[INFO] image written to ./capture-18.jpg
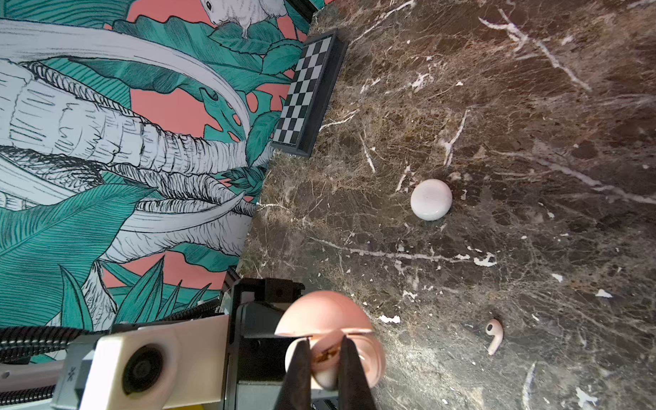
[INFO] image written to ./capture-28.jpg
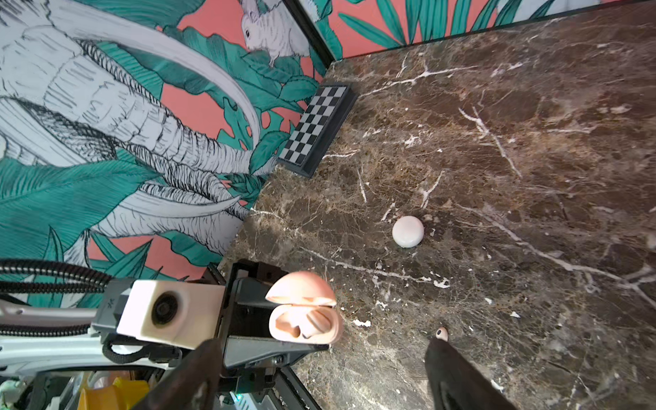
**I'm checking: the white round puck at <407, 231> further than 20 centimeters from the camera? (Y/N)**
Y

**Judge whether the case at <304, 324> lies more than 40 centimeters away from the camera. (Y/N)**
N

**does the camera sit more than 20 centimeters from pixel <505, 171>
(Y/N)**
Y

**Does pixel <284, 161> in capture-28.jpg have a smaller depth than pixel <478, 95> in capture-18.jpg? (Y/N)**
N

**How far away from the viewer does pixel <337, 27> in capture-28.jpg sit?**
Approx. 71.5 centimeters

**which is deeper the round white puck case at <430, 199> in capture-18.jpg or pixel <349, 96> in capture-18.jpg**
Pixel <349, 96> in capture-18.jpg

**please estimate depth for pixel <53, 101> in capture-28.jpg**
Approx. 44.4 centimeters

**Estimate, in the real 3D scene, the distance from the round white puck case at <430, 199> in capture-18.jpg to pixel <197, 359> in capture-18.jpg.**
Approx. 27.9 centimeters

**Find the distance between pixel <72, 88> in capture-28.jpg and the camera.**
Approx. 45.6 centimeters

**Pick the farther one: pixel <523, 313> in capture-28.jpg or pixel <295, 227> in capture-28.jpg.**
Pixel <295, 227> in capture-28.jpg

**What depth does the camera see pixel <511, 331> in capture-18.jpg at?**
Approx. 23.4 centimeters

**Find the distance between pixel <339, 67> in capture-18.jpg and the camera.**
Approx. 53.4 centimeters

